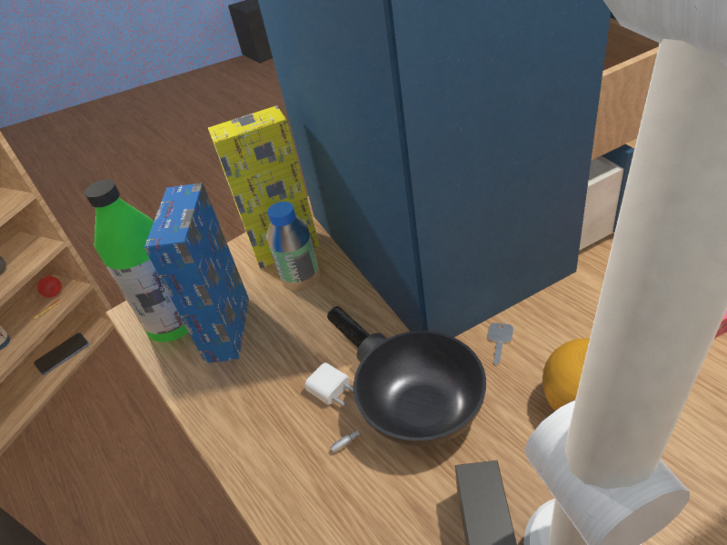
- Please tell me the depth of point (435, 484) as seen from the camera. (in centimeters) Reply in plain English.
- The camera depth at point (435, 484) is 54.2 centimetres.
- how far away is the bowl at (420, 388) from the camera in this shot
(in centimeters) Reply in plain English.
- The bowl at (420, 388) is at a depth of 61.3 centimetres.
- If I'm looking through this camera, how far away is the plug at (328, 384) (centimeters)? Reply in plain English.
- From the viewpoint of this photo, the plug at (328, 384) is 61.6 centimetres away.
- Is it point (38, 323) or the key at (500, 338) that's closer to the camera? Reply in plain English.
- Between the key at (500, 338) and point (38, 323), the nearer to the camera turns out to be the key at (500, 338).
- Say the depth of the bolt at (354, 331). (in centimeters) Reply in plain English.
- The bolt at (354, 331) appears at a camera distance of 65.0 centimetres.
